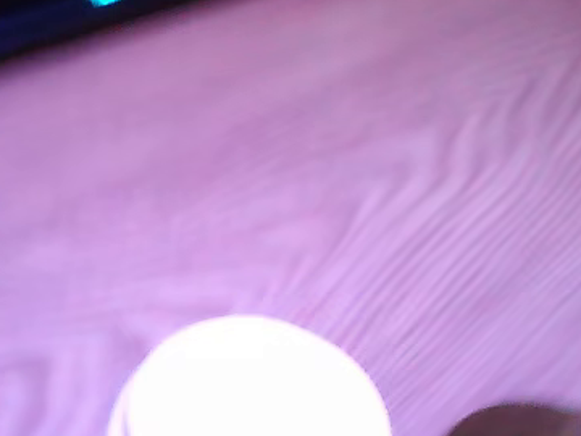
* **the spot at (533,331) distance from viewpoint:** 9.9 inches
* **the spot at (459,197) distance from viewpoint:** 11.4 inches
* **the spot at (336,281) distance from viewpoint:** 9.9 inches
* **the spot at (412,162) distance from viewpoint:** 11.8 inches
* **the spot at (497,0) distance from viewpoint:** 15.7 inches
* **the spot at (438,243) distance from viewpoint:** 10.7 inches
